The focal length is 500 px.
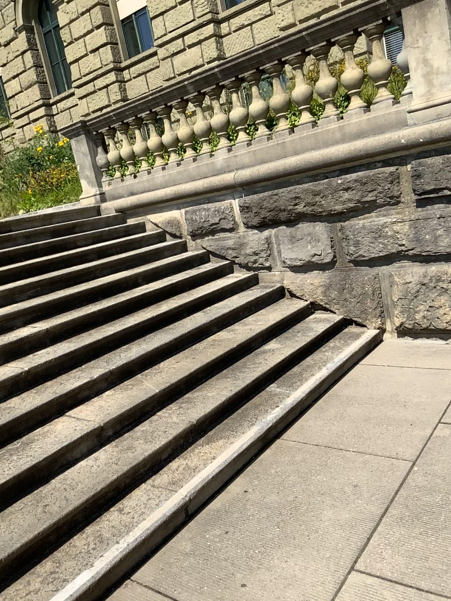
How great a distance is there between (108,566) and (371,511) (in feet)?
3.96

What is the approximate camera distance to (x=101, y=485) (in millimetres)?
2549

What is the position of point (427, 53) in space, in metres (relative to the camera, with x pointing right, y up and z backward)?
(1.58, 1.87, -3.89)

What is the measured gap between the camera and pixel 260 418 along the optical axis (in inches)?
129

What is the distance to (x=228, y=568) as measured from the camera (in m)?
2.16

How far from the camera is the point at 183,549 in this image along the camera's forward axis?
2.33m

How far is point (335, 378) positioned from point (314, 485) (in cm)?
145

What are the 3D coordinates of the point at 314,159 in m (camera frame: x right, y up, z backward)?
(0.84, 1.24, -4.63)

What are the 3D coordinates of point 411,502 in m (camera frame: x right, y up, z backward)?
(0.87, -0.98, -2.34)

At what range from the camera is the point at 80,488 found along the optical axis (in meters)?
2.52

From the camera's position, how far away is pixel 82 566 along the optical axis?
7.21 ft

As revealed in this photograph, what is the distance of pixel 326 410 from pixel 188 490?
1.25 m

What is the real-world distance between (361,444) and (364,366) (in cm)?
124

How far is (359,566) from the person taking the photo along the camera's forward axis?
2.02 metres

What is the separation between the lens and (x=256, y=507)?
8.35 feet

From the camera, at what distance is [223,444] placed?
9.82 feet
